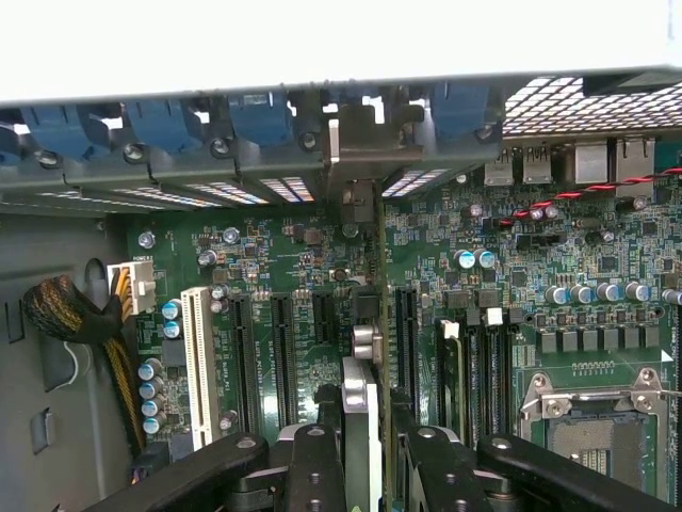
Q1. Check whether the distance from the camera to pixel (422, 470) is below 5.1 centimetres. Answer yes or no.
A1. no

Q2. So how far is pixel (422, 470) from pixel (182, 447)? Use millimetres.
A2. 164 millimetres

